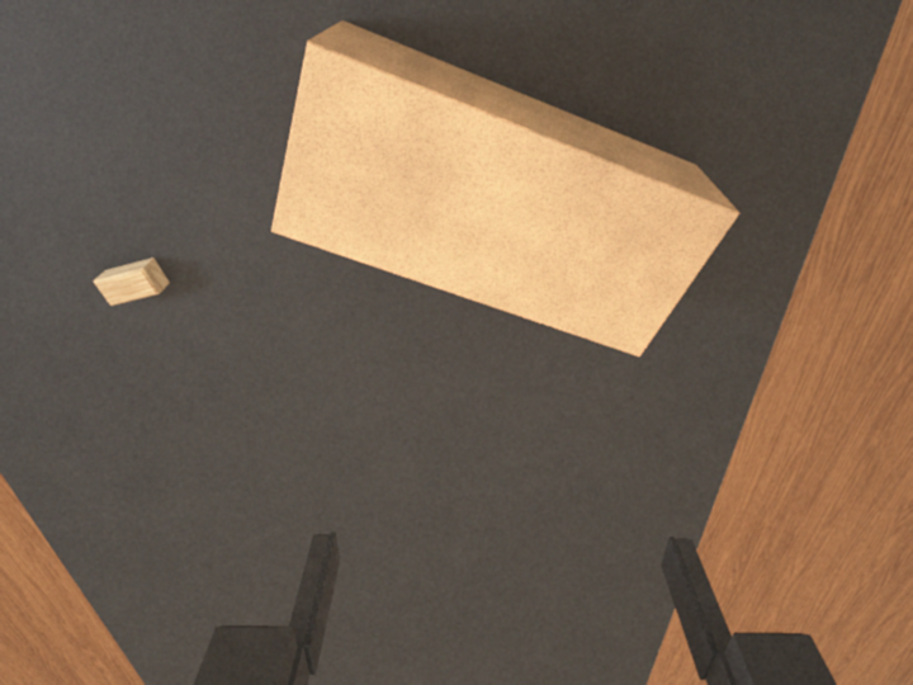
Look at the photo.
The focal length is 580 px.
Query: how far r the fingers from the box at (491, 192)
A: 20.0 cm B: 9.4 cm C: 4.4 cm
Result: A: 20.0 cm
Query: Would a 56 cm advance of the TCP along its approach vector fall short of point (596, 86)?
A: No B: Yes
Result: A: No
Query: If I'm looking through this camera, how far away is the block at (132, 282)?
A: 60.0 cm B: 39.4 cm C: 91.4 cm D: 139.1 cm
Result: B: 39.4 cm
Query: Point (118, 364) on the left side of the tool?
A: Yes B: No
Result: A: Yes
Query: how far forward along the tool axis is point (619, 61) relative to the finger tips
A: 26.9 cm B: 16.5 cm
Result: A: 26.9 cm
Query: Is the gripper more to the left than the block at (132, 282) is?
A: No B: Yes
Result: A: No
